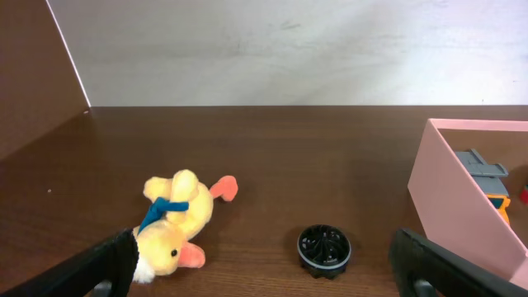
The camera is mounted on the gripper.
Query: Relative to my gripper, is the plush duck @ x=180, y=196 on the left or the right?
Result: left
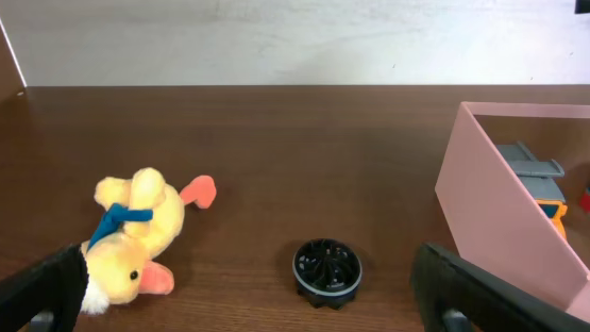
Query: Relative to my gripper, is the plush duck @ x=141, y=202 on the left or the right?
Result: left
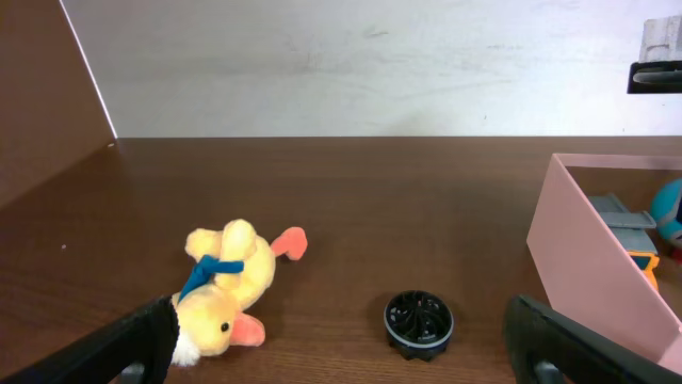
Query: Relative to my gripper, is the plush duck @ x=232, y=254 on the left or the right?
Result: left
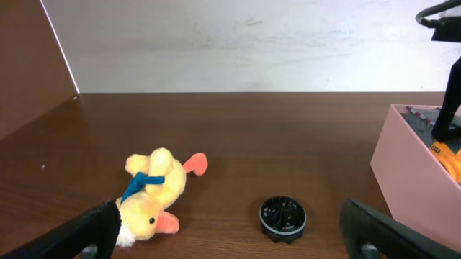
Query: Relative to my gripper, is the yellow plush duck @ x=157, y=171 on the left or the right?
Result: left
